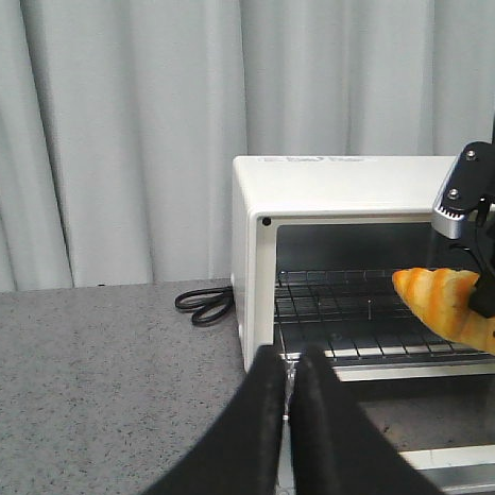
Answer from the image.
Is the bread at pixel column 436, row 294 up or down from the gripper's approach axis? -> down
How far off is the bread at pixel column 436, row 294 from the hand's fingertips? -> roughly 0.369 m
